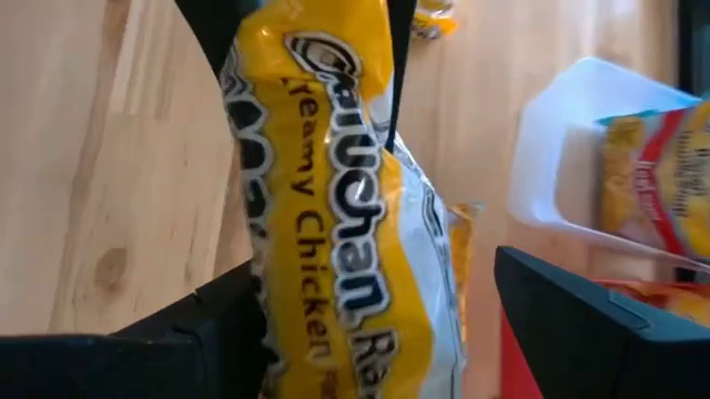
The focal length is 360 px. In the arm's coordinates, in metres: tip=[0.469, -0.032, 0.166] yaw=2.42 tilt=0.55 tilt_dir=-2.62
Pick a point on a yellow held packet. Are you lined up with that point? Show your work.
Yellow held packet: pixel (332, 211)
Spot straight below the gripper: (397, 260)
Error right in the image ≈ -0.024 m
Error up in the image ≈ 0.009 m
Image right, in the arm's axes = (cos(yaw), sin(yaw)) = (cos(2.42), sin(2.42)) = (-0.751, 0.661)
Image up, in the arm's axes = (-sin(yaw), cos(yaw)) = (-0.661, -0.751)
Move = error right * image right + error up * image up = -0.024 * (-0.751, 0.661) + 0.009 * (-0.661, -0.751) = (0.012, -0.023) m
Goal = tip + move = (0.469, -0.032) + (0.012, -0.023) = (0.481, -0.055) m
Length of the move = sqrt(0.012^2 + (-0.023)^2) = 0.026 m
Lined up (within 0.02 m)? 0.026 >= 0.02, so no
